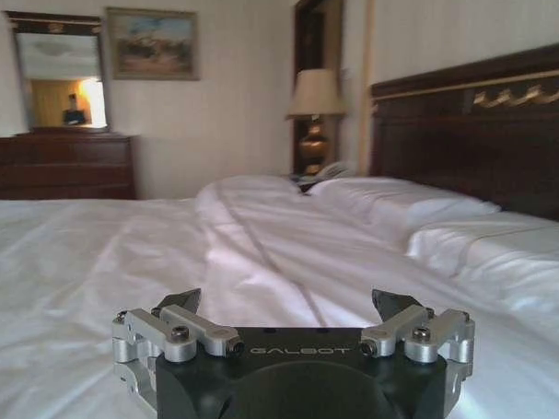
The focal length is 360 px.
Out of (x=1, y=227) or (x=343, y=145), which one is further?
(x=343, y=145)

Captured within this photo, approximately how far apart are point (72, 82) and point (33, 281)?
2.974 m

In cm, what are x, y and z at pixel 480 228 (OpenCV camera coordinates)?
(54.9, 5.4, 99.5)

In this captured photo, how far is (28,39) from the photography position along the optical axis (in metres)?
2.959

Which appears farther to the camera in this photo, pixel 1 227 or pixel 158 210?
pixel 158 210

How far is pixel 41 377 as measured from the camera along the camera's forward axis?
0.491m

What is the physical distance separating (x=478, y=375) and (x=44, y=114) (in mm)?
3665

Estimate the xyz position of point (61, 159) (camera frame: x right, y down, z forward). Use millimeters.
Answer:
(-1770, -403, 2861)

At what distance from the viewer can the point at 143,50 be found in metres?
3.239

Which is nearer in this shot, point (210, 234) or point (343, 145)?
point (210, 234)

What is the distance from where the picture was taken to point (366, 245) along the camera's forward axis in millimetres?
1181

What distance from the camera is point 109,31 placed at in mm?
3138

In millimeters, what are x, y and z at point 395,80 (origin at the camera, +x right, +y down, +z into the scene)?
(595, -663, 1872)

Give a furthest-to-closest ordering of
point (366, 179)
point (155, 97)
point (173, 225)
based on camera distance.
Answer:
point (155, 97), point (366, 179), point (173, 225)

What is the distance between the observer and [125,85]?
3.267m

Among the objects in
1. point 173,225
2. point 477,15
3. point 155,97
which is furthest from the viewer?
point 155,97

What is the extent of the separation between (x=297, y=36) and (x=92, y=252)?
313.0 cm

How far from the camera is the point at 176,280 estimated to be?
791 millimetres

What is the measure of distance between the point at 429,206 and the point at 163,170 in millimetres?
2783

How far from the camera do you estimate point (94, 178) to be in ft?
9.672

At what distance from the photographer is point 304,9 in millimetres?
3287

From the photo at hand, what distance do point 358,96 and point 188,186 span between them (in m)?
1.955

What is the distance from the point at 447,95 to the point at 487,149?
0.320 meters
